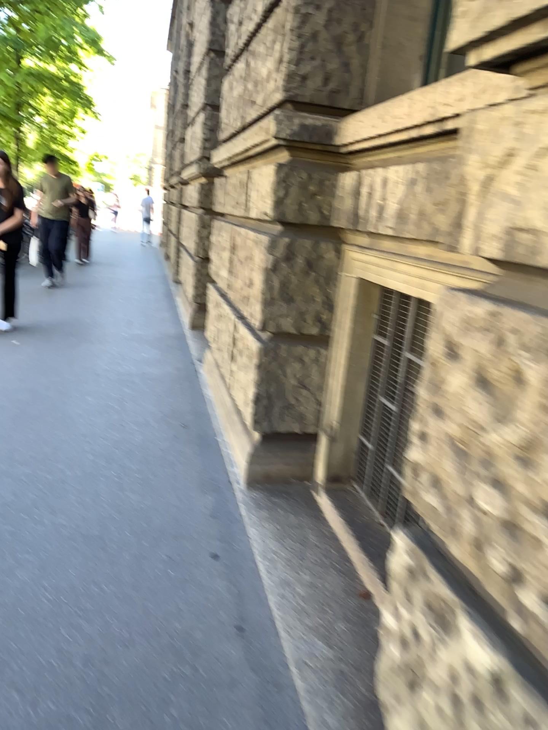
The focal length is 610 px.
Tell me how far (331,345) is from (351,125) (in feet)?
3.29

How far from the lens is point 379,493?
264 cm

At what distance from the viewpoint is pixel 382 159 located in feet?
7.53

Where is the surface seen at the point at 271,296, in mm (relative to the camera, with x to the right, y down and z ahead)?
(-19, -313, 2877)

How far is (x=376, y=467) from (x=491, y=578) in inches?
68.9

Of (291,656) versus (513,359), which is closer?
(513,359)

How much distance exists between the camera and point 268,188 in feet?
9.93

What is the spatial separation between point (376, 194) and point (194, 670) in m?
1.76

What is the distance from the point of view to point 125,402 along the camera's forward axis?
419cm

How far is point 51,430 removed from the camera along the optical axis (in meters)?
3.62

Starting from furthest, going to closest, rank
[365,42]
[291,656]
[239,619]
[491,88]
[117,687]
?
1. [365,42]
2. [239,619]
3. [291,656]
4. [117,687]
5. [491,88]

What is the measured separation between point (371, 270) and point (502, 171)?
1556mm

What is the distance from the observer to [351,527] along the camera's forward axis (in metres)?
2.60

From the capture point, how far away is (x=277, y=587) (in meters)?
2.27

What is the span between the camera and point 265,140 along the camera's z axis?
312 centimetres

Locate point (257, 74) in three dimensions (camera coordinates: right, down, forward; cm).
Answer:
(-10, -160, 338)

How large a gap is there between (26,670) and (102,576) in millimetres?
497

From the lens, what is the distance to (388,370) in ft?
8.68

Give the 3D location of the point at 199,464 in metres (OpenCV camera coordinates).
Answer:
(-0.41, 0.56, 3.32)

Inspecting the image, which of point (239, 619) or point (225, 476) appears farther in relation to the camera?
point (225, 476)

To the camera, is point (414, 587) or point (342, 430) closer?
point (414, 587)

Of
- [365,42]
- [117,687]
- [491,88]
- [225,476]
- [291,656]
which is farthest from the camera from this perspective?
[225,476]

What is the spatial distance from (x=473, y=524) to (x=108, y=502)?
2170 millimetres
